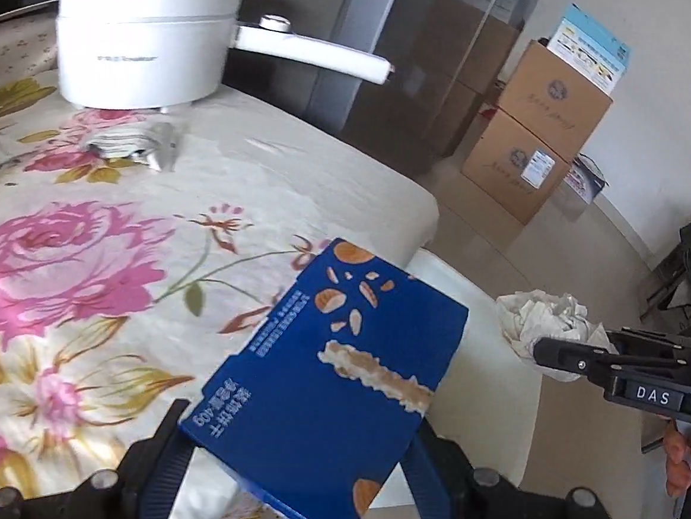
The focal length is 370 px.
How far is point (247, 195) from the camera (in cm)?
29.5
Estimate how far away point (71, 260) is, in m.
0.21
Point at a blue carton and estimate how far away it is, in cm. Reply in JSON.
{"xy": [314, 413], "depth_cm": 9.7}
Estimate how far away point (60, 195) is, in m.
0.25
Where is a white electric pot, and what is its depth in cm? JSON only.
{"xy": [149, 30], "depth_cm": 25.4}
